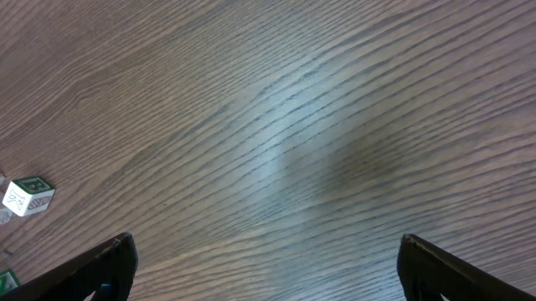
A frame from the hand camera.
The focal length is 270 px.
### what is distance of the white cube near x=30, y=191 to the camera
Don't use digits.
twenty-nine centimetres

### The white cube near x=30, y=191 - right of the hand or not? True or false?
false

